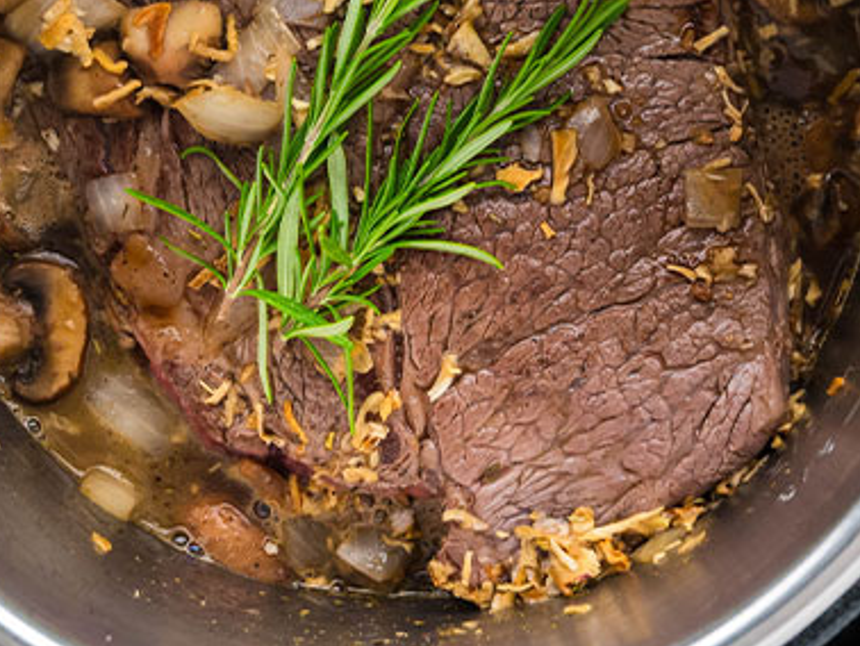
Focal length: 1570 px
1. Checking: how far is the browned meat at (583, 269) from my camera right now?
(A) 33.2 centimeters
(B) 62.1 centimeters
A
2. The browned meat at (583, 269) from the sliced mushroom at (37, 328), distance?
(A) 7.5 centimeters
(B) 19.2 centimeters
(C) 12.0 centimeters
C
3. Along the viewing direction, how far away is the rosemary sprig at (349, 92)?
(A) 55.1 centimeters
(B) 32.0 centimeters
B
